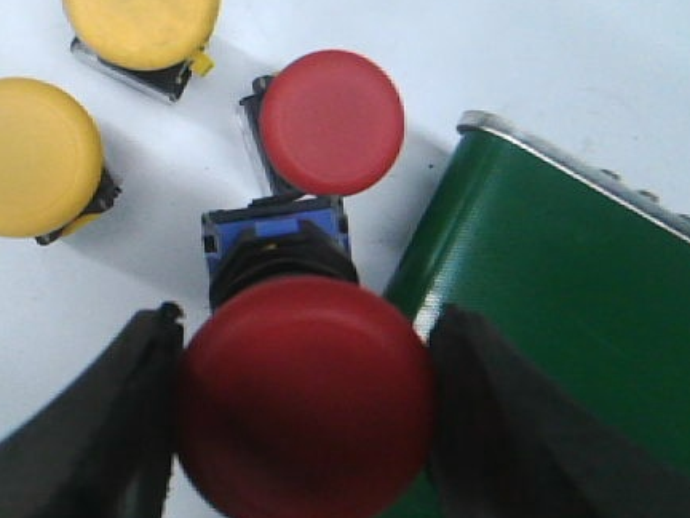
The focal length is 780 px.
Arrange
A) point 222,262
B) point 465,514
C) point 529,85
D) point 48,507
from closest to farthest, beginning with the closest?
point 48,507, point 465,514, point 222,262, point 529,85

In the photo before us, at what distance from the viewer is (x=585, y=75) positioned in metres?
0.300

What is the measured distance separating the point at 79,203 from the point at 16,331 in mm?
90

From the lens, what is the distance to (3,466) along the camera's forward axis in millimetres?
78

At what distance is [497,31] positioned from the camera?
0.952ft

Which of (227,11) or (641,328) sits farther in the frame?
(227,11)

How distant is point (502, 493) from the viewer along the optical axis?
0.312ft

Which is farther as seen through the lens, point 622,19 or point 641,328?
point 622,19

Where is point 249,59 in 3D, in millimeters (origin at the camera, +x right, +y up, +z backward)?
(-33, 70, -270)

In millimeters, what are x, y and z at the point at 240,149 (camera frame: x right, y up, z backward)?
(-37, 39, -273)

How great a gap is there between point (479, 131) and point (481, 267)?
3.8cm

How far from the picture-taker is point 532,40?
29.4cm

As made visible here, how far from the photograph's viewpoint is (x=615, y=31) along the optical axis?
30.1cm

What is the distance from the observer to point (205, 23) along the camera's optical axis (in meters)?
0.193

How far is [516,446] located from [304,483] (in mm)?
39

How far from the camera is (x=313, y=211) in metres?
0.200

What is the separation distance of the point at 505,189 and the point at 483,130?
18mm

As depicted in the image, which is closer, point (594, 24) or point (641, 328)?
point (641, 328)

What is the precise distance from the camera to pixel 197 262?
0.272 metres

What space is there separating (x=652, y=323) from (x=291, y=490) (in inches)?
5.86

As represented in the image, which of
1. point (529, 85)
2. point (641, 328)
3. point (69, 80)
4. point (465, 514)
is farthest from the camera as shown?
point (529, 85)

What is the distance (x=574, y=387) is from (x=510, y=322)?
1.05 inches

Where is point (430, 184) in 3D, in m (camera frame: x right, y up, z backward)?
(0.031, 0.027, -0.289)
